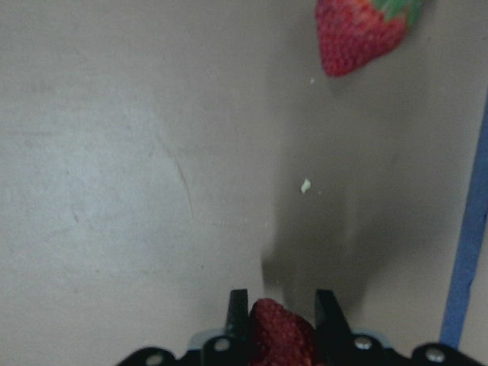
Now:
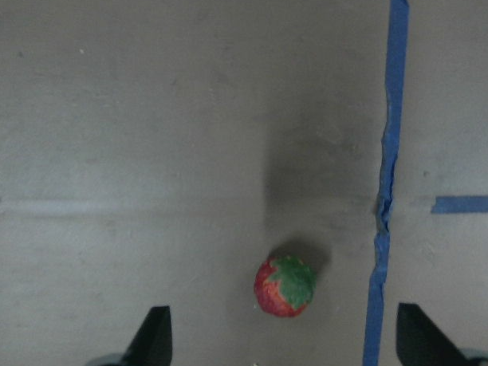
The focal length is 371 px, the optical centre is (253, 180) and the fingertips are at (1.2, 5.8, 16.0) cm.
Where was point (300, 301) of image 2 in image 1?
[396, 5]
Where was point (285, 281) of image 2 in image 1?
out of view
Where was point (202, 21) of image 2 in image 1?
out of view
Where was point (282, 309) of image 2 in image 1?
[364, 21]
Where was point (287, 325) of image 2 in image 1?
[358, 115]
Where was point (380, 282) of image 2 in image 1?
out of view
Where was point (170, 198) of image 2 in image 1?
out of view
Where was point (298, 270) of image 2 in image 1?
out of view
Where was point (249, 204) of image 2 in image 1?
out of view
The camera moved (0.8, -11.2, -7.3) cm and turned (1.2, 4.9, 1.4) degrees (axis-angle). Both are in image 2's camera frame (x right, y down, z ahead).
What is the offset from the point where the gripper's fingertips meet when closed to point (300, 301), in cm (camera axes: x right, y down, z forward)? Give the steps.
Same point in image 1: (396, 5)
Lens distortion: small
With the camera's turn undone = (396, 5) rotated by (-1.2, -4.9, -1.4) degrees = (355, 16)
Shift in y = 16 - 301 = -285 px
Pixels from centre = 16 - 180 = -164 px
Depth = (focal length * move down - pixels from centre * move ahead) / shift = (371 * (-11.2) - (-164) * (-7.3)) / (-285) = (-4155.2 - 1197.2) / (-285) = -5352.4 / (-285) = 18.8 cm
Right of the camera = (x - centre x) * depth / focal length = (300 - 253) * 18.8 / 371 = 2.4 cm
Down from the camera = (y - centre y) * depth / focal length = (301 - 180) * 18.8 / 371 = 6.1 cm
Offset = (right, down, depth) - fingertips = (2.4, 6.1, 18.8) - (1.2, 5.8, 16.0) = (1.2, 0.3, 2.8) cm
Between the fingers? no
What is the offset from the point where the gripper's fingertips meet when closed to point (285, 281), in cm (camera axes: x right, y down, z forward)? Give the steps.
Same point in image 1: out of view, so can't triangulate
Depth: about 18.7 cm
Right of the camera = (x - centre x) * depth / focal length = (285 - 253) * 18.7 / 371 = 1.6 cm
Down from the camera = (y - centre y) * depth / focal length = (281 - 180) * 18.7 / 371 = 5.1 cm
Offset = (right, down, depth) - fingertips = (1.6, 5.1, 18.7) - (1.2, 5.8, 16.0) = (0.4, -0.7, 2.7) cm
Between the fingers? no
